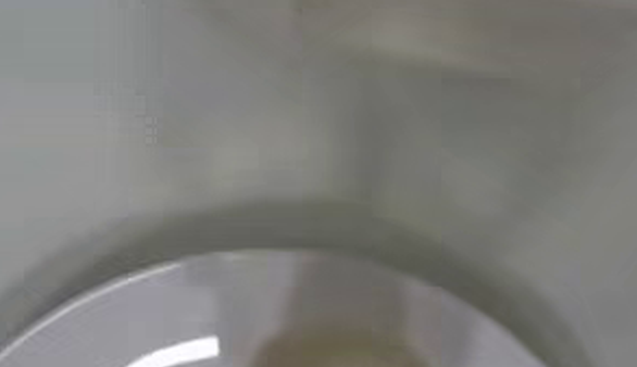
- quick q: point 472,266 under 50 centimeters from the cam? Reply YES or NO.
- YES.
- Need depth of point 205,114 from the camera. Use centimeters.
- 31.7 centimeters.
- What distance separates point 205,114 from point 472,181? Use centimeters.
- 12.3 centimeters.
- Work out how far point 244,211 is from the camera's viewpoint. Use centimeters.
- 31.3 centimeters.
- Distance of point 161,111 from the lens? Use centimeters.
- 31.5 centimeters.
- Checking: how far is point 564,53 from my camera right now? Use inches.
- 13.4 inches.
